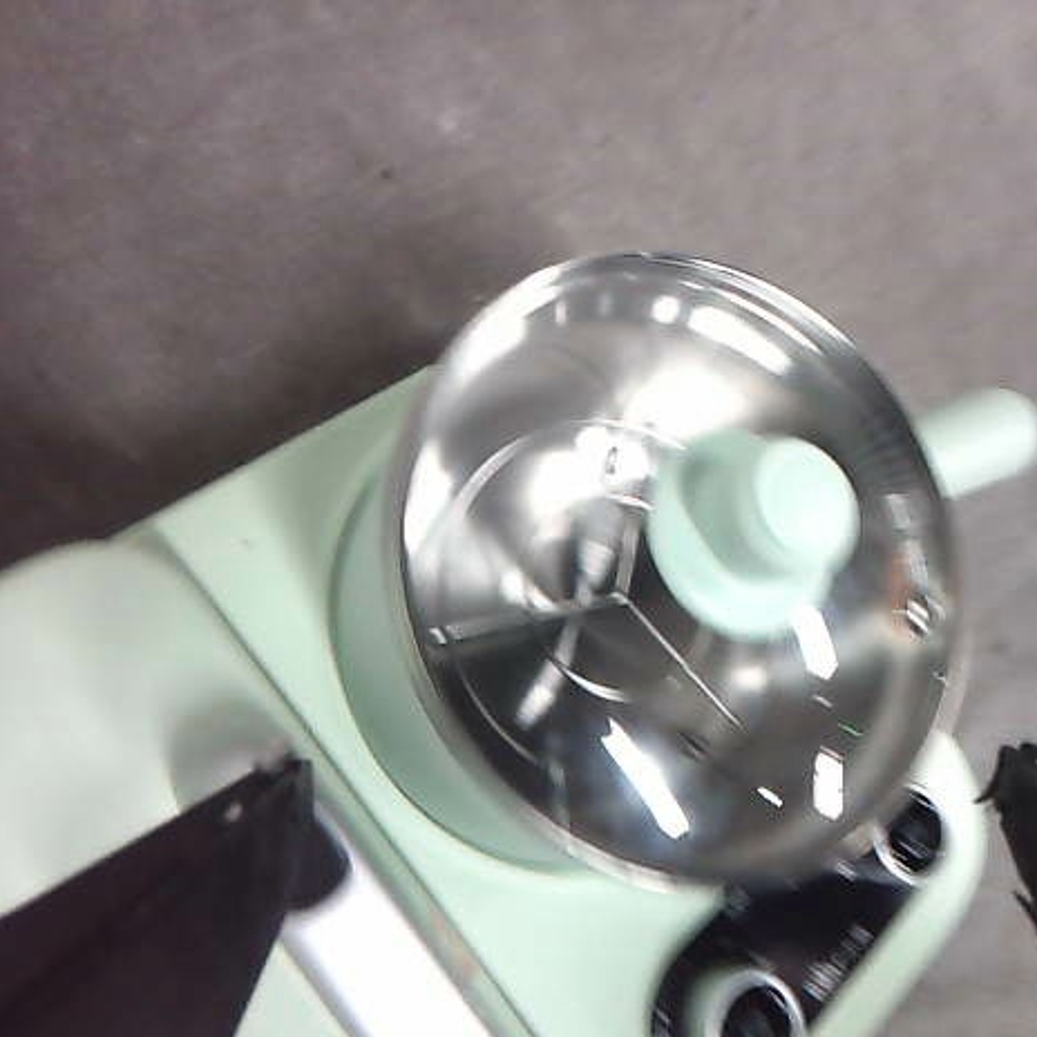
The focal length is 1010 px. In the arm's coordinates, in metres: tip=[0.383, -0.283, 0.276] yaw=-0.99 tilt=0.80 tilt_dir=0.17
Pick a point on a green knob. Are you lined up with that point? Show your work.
Green knob: pixel (767, 526)
Going straight down, the gripper lands at: (411, 864)
Offset right in the image ≈ 0.047 m
Offset up in the image ≈ 0.061 m
Image right, in the arm's axes = (cos(yaw), sin(yaw)) = (cos(-0.99), sin(-0.99)) = (0.549, -0.836)
Image up, in the arm's axes = (-sin(yaw), cos(yaw)) = (0.836, 0.549)
Move = offset right * image right + offset up * image up = 0.047 * (0.549, -0.836) + 0.061 * (0.836, 0.549) = (0.077, -0.006) m
Target = tip + move = (0.383, -0.283) + (0.077, -0.006) = (0.460, -0.289) m
Distance to move = sqrt(0.077^2 + (-0.006)^2) = 0.077 m
Lined up (within 0.02 m)? 0.077 >= 0.02, so no
